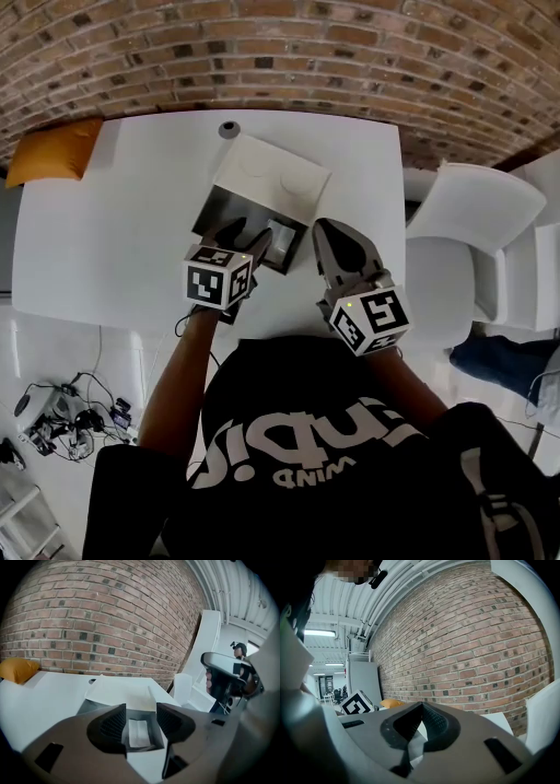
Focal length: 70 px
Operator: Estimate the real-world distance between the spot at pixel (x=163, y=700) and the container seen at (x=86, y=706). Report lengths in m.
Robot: 0.394
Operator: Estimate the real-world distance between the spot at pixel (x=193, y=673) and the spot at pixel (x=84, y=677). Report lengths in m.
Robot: 1.130
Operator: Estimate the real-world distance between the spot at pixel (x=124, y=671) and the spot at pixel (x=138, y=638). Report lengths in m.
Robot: 0.266
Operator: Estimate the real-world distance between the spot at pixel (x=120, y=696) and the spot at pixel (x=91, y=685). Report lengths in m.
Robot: 0.111
